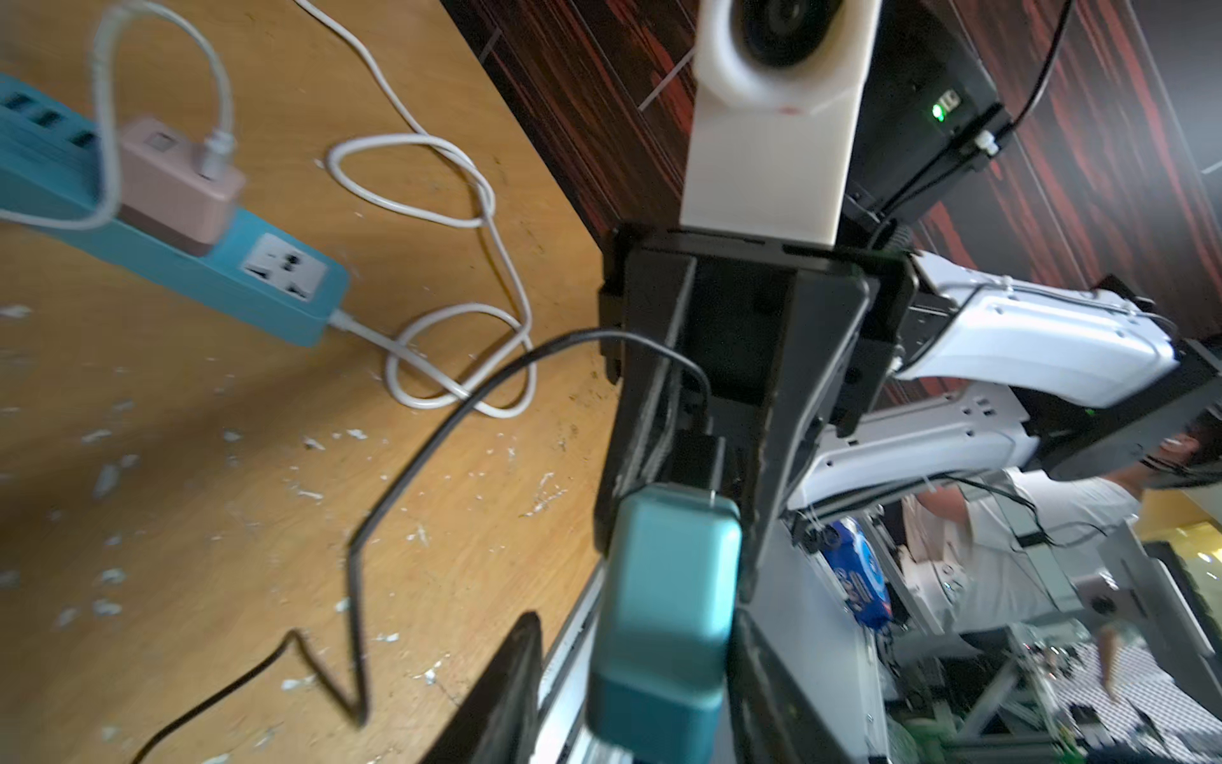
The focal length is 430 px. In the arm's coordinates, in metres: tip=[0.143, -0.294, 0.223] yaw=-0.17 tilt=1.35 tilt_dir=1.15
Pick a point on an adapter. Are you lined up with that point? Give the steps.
Adapter: pixel (667, 615)
Where the gripper would land if lowered straight down: (626, 629)
Gap right in the image ≈ -0.009 m (as if seen from straight overhead; perspective puts the point's pixel right of the landing spot)
Gap up in the image ≈ -0.003 m
Image right, in the arm's axes = (cos(yaw), sin(yaw)) = (cos(-0.17), sin(-0.17)) = (0.986, -0.169)
Image up, in the arm's axes = (-sin(yaw), cos(yaw)) = (0.169, 0.986)
Move = gap right × image right + gap up × image up = -0.009 × (0.986, -0.169) + (-0.003) × (0.169, 0.986) = (-0.009, -0.001) m
Goal = tip + move = (0.143, -0.294) + (-0.009, -0.001) = (0.134, -0.295) m
Distance to move = √((-0.009)² + (-0.001)²) = 0.009 m
Lined up (within 0.02 m)? 0.009 < 0.02, so yes
